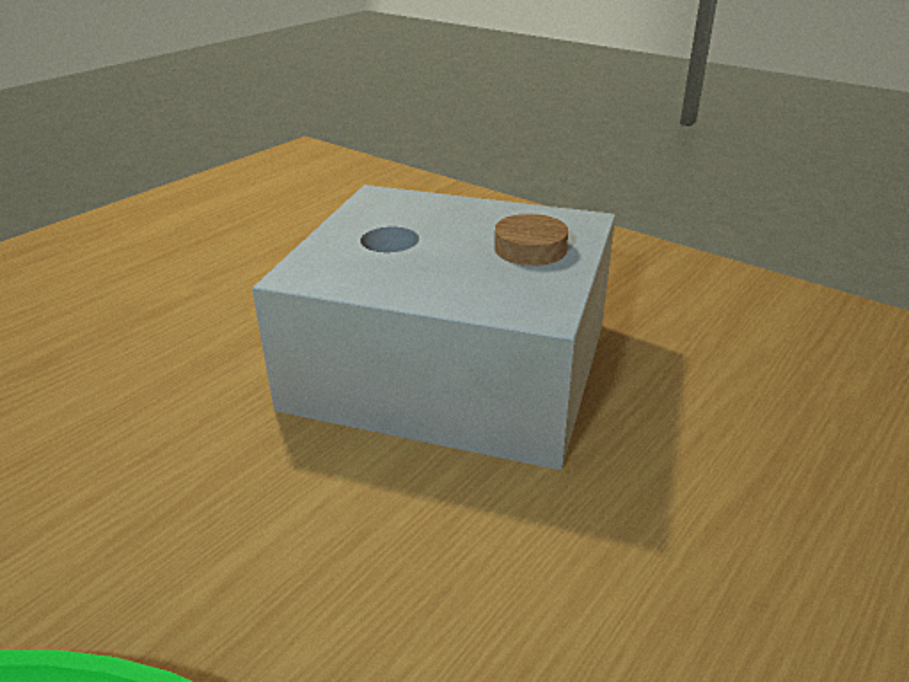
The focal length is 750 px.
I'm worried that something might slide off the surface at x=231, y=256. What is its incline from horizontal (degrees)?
0
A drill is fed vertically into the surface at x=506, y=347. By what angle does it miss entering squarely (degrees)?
90
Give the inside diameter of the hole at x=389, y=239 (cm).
3
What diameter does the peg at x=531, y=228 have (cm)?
3
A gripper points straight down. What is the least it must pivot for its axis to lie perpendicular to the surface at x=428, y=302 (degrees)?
0
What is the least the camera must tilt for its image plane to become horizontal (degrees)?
56
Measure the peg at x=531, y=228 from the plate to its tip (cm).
1
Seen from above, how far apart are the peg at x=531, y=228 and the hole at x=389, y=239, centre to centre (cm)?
6
